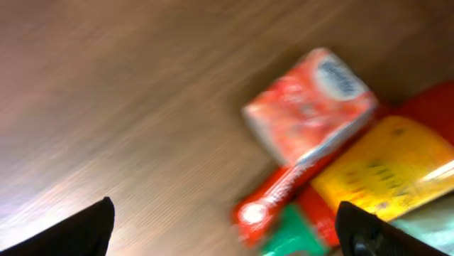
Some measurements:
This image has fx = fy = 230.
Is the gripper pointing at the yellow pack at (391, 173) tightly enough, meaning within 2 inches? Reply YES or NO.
NO.
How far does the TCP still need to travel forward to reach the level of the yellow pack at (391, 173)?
4.6 centimetres.
